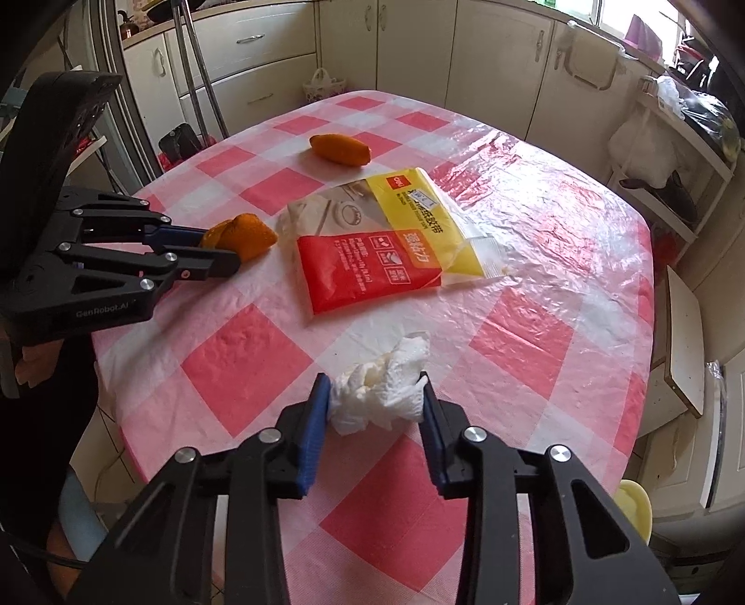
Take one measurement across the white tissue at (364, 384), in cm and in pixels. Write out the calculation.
Real span ≈ 3.7 cm
Opposite edges: (331, 389), (425, 377)
Span in pixels = sqrt((425 - 331)^2 + (389 - 377)^2) = 95 px
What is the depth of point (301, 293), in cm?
16.0
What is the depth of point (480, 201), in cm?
21.4
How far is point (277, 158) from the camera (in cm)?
25.0
